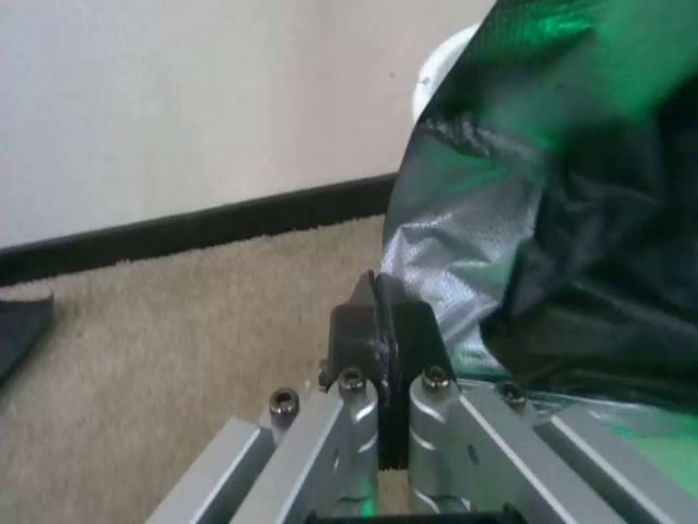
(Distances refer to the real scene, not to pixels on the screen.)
### How far is point column 390, row 177 located from point column 465, row 21? Answer in a sentence.
A string stretched from point column 390, row 177 to point column 465, row 21 would measure 7.6 inches.

### point column 465, row 21 further than 9.6 inches from cam
Return a boolean.
True

### how far away is point column 390, row 177 from the camera in this shot
Answer in a sentence.
The range from the camera to point column 390, row 177 is 22.6 inches.

